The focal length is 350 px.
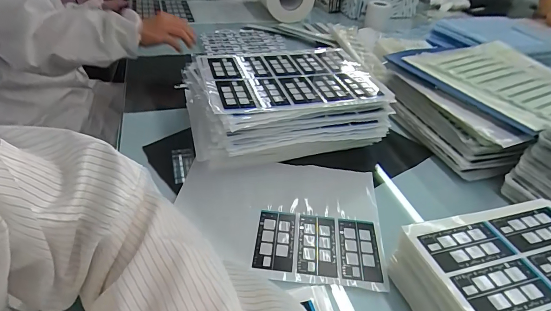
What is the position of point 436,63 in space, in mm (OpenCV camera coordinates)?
(292, -168, 640)

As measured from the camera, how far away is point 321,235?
43.9cm

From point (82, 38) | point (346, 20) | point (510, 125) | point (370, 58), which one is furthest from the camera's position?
point (346, 20)

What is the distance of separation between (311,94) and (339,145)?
9.4cm

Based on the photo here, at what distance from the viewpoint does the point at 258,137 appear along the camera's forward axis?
19.66 inches

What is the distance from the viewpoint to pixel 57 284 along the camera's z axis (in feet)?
0.855

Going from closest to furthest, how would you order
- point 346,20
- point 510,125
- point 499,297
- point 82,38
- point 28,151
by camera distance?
1. point 28,151
2. point 499,297
3. point 510,125
4. point 82,38
5. point 346,20

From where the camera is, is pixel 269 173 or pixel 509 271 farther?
pixel 269 173

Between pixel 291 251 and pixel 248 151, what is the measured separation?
0.152 meters

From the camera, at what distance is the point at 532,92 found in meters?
0.564

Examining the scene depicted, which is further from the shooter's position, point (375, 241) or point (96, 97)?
point (96, 97)

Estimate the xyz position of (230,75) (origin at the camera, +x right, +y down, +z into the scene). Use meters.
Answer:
(-0.075, -0.134, 0.590)

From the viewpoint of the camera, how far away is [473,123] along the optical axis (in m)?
0.514

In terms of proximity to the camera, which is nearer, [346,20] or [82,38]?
[82,38]

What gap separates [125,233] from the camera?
25.6 cm

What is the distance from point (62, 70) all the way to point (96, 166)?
21.85 inches

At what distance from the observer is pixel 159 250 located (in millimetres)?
246

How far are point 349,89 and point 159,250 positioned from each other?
407 mm

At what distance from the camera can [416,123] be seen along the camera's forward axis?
2.064 ft

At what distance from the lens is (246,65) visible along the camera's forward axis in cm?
59.9

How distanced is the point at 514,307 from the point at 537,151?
27.1 centimetres

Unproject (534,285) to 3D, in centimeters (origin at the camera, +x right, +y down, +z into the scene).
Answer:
(24.3, 12.1, 32.9)

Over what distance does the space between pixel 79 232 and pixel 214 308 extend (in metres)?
0.120
